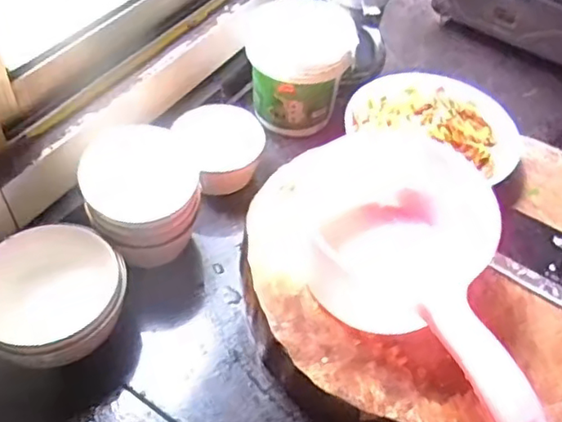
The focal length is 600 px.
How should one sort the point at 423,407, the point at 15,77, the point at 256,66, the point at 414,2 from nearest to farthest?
the point at 423,407 < the point at 15,77 < the point at 256,66 < the point at 414,2

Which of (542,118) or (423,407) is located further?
(542,118)

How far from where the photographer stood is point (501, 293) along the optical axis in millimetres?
572

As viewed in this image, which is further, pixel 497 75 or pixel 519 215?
pixel 497 75

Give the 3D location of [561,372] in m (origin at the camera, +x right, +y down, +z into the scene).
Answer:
(0.246, 0.141, 0.528)

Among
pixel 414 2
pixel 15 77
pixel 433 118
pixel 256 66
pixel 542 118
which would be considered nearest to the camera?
pixel 15 77

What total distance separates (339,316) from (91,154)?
27.9 centimetres

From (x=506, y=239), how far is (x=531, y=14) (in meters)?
0.432

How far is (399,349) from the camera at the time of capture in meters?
0.528

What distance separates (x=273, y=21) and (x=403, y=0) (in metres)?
0.349

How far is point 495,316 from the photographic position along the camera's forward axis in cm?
55.8

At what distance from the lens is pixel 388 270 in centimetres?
54.6

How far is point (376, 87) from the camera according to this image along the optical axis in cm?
69.6

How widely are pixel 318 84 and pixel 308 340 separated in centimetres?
33.3

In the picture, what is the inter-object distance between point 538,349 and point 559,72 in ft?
1.655

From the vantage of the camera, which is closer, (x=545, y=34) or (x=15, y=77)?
(x=15, y=77)

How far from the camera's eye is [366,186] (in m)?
0.619

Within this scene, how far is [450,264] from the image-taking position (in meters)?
0.516

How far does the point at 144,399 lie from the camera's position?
564 mm

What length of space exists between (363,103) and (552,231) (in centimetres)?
24.4

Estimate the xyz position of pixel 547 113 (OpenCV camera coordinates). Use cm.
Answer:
(37.2, -13.6, 83.4)

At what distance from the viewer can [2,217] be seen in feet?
1.884

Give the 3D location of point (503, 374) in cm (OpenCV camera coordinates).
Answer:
(14.7, 10.8, 39.7)
